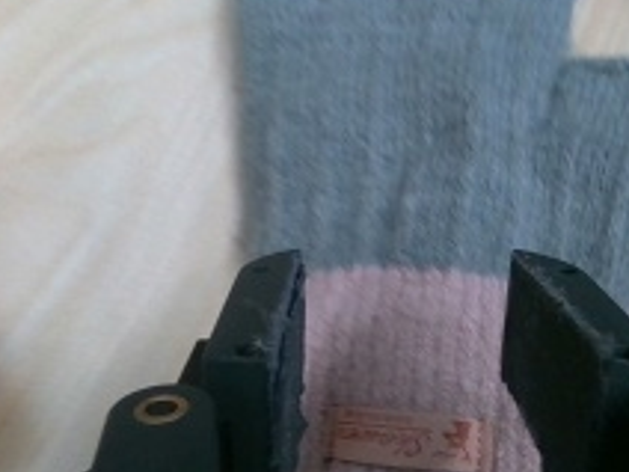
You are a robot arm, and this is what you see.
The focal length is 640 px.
Which is nearest the camera out of the surface at (167, 34) and the top grey knit glove at (464, 250)? Answer in JSON. -> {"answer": "top grey knit glove at (464, 250)"}
Which is nearest the camera out of the surface at (123, 283) and the surface at (428, 108)? Answer in JSON. -> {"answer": "surface at (123, 283)"}
Which is nearest the camera out of the surface at (277, 396) and the surface at (176, 96)? Answer in JSON. -> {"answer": "surface at (277, 396)"}
